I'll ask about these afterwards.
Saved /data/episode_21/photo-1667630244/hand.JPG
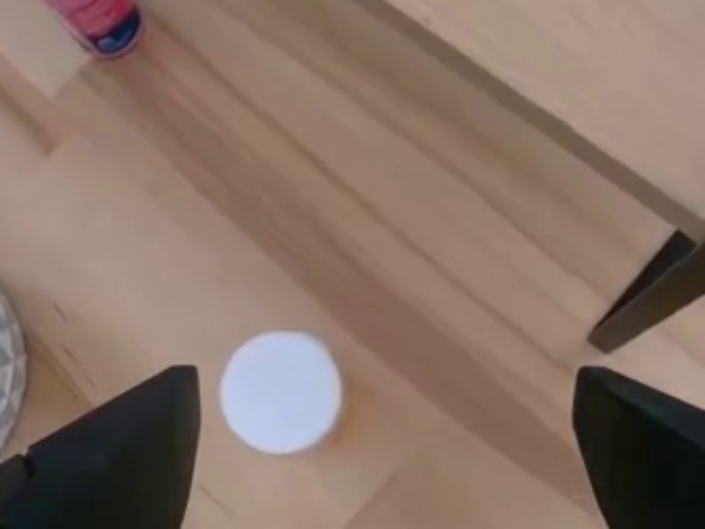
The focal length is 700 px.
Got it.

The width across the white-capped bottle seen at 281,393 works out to 4.6 centimeters.
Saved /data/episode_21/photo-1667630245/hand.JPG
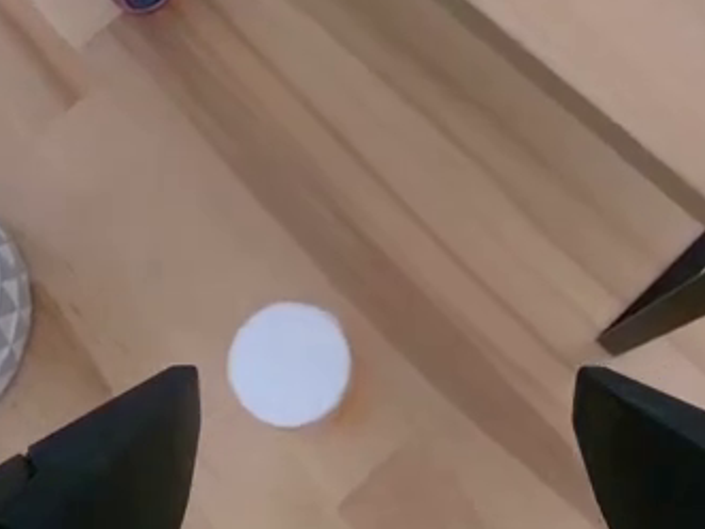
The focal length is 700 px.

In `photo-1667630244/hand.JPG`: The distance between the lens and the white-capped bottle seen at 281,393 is 25.2 centimeters.
